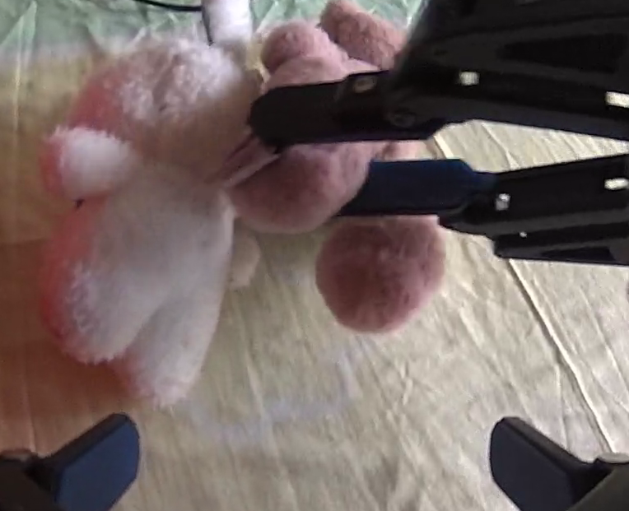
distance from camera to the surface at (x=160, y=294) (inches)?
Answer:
7.1 in.
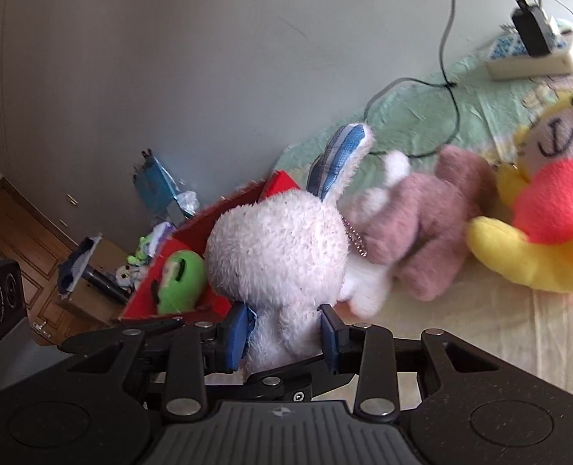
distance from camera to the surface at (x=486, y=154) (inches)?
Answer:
13.0 in.
